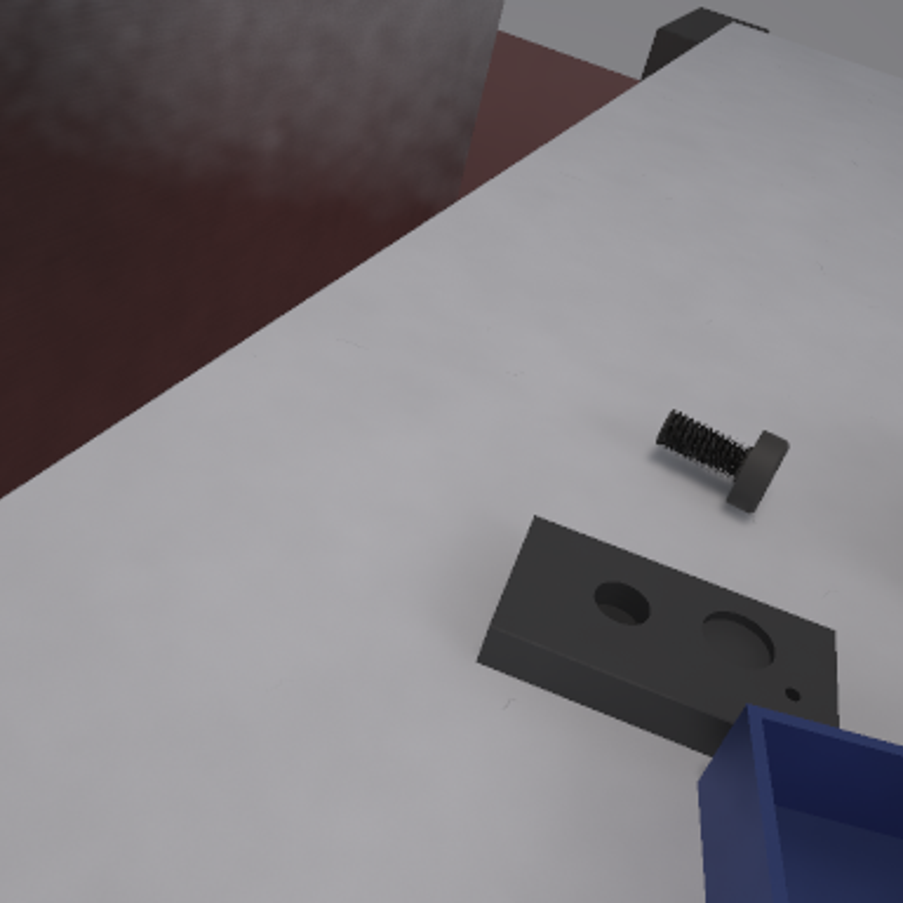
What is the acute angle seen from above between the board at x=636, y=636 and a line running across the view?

18°

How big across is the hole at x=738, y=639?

0.9 inches

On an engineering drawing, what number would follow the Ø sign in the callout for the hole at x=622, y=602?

0.7 inches

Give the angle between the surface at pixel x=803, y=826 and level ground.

1°

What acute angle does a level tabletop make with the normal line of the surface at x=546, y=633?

89°

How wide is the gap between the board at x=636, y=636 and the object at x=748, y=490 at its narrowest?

2.2 inches

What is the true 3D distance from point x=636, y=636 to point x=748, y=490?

3.9 inches

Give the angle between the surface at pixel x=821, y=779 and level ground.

90°

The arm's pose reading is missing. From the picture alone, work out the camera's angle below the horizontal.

35°

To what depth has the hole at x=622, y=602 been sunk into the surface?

0.4 inches

